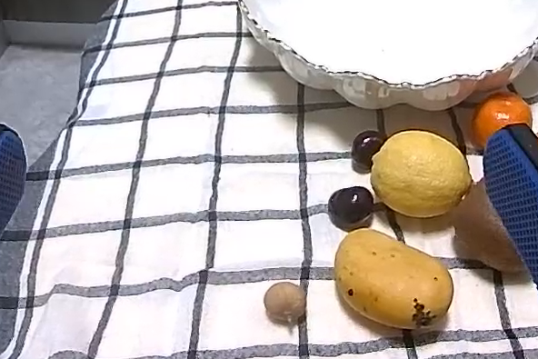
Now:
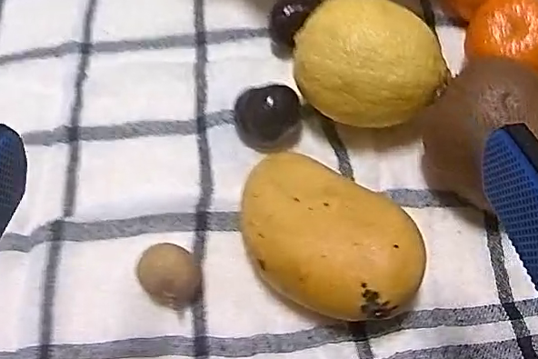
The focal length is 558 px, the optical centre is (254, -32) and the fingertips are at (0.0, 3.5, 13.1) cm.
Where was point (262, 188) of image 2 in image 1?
[350, 247]
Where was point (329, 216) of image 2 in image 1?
[394, 262]
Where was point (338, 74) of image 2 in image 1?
[402, 179]
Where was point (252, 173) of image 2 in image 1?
[342, 241]
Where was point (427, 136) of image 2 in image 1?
[457, 223]
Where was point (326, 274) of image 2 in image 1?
[391, 295]
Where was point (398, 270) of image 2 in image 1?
[436, 293]
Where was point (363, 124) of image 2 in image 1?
[415, 215]
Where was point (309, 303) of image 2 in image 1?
[378, 317]
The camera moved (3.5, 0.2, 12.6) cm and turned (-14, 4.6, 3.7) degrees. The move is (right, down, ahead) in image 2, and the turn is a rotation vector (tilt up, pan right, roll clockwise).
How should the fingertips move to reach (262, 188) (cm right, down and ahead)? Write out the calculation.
In image 1: (350, 247)
Lens distortion: too large to triangulate
Depth ≈ 18.9 cm
Right of the camera ≈ 0.3 cm
Down from the camera ≈ 7.9 cm
Offset = (right, down, depth) − fingertips = (0.3, 7.9, 18.9) − (0.0, 3.5, 13.1) = (0.3, 4.4, 5.8) cm
Would the fingertips close on that exact spot? no
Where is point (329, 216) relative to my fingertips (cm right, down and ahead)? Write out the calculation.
In image 1: (394, 262)
Lens distortion: too large to triangulate
Depth ≈ 17.1 cm
Right of the camera ≈ 2.5 cm
Down from the camera ≈ 8.2 cm
Offset = (right, down, depth) − fingertips = (2.5, 8.2, 17.1) − (0.0, 3.5, 13.1) = (2.5, 4.7, 4.0) cm
Would the fingertips close on that exact spot? no
